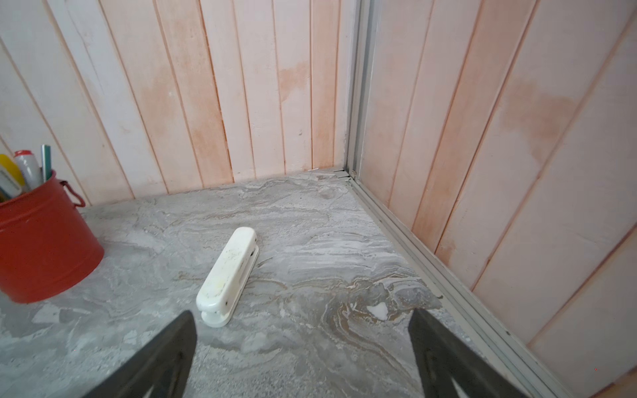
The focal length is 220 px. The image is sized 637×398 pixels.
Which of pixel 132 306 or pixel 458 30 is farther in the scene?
pixel 458 30

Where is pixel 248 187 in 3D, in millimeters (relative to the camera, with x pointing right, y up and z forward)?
(-118, 16, 460)

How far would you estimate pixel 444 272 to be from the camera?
1.007ft

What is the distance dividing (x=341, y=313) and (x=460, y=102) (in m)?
0.291

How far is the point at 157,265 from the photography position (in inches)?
11.76

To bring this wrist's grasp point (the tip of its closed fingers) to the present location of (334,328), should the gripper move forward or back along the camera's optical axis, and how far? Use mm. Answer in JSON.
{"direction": "forward", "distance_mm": 133}

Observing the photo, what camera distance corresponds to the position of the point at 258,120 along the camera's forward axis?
44.8 centimetres

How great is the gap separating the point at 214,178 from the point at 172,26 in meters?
0.252

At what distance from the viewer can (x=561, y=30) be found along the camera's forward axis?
0.195m

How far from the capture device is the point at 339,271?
28.7cm

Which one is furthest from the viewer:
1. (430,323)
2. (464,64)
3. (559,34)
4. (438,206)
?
(438,206)

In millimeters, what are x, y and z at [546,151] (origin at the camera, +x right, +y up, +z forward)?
(232, 40, 214)

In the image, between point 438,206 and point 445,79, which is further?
point 438,206

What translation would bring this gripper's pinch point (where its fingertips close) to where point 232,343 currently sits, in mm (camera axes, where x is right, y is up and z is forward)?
(-72, -84, 124)

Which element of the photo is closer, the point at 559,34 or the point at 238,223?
the point at 559,34

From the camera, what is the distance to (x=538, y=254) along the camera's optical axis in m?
0.229

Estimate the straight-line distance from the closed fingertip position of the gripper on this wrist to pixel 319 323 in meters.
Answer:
0.156

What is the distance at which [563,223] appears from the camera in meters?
0.208

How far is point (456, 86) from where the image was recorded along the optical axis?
0.969 feet

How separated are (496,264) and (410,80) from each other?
0.280 m

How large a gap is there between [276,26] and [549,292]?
497 millimetres

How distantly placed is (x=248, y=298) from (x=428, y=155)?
1.078 feet

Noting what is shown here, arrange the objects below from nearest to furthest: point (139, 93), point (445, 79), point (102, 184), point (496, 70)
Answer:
point (496, 70) → point (445, 79) → point (139, 93) → point (102, 184)

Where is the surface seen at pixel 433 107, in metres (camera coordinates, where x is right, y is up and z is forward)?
(0.193, 0.124, 0.334)

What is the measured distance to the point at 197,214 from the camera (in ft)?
1.281

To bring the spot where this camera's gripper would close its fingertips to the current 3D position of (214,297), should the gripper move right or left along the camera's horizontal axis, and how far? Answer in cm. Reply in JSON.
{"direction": "left", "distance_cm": 8.9}

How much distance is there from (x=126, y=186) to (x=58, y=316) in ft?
0.841
